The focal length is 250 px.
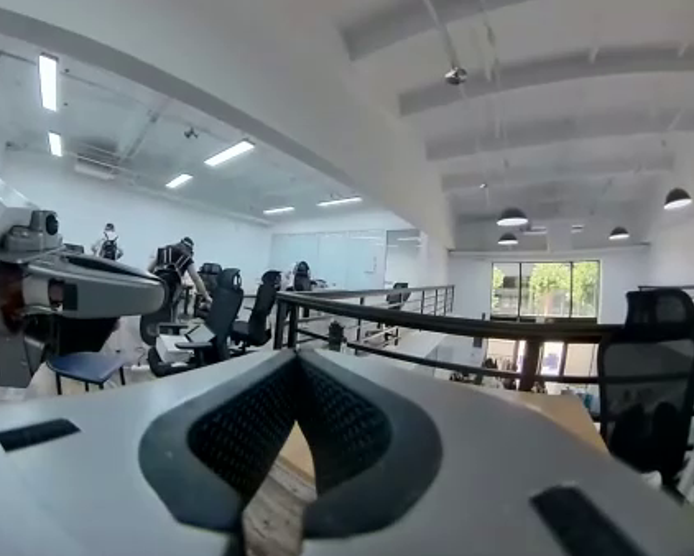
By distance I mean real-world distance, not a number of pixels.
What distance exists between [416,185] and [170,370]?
171.45 inches

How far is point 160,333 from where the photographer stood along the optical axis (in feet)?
5.601

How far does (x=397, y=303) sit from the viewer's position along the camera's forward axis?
4.006m

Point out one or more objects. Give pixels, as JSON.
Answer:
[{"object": "black chair", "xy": [647, 384]}]

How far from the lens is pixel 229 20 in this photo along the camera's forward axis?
3.217 feet

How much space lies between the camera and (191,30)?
2.675 feet

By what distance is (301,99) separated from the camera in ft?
5.520

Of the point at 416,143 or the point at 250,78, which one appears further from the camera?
the point at 416,143

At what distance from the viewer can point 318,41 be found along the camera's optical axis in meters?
1.729

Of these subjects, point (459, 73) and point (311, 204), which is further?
point (311, 204)

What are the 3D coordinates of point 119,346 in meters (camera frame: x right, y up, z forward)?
(-2.693, -0.988, 2.271)

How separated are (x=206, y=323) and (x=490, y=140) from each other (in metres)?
5.240

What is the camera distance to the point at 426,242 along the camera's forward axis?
5.690 m

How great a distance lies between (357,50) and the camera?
2058 millimetres

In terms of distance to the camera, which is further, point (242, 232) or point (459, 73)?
point (242, 232)

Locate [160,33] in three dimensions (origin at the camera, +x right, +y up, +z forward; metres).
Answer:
(-0.970, 1.311, 0.685)

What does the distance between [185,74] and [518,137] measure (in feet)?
16.668

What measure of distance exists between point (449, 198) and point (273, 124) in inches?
228.84
